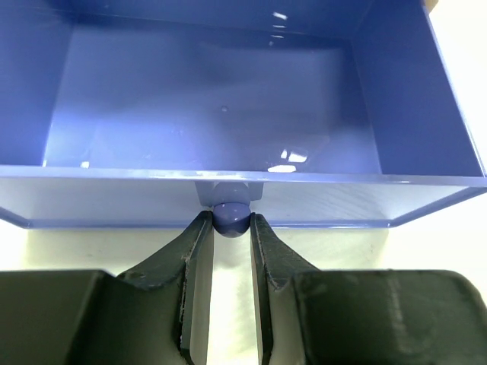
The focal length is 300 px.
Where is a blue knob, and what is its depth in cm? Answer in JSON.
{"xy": [230, 216], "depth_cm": 13.0}
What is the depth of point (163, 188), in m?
0.11
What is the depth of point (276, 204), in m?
0.14
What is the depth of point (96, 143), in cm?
17.7
